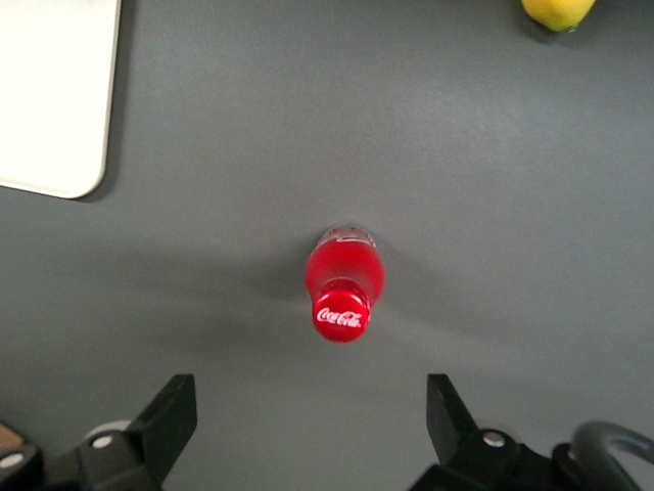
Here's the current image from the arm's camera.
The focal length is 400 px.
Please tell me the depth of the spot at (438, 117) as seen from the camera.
The spot at (438, 117) sits 34.2 cm from the camera.
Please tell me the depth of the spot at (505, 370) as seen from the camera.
The spot at (505, 370) sits 37.3 cm from the camera.
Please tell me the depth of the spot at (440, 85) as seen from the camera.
The spot at (440, 85) sits 33.9 cm from the camera.
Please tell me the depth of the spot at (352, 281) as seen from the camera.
The spot at (352, 281) sits 18.7 cm from the camera.
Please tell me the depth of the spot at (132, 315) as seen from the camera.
The spot at (132, 315) sits 37.7 cm from the camera.
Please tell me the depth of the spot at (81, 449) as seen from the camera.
The spot at (81, 449) sits 9.5 cm from the camera.
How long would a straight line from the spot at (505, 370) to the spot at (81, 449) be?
As the crow flies, the spot at (505, 370) to the spot at (81, 449) is 36.5 cm.
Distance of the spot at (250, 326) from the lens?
The range from the camera to the spot at (250, 326) is 37.4 cm.
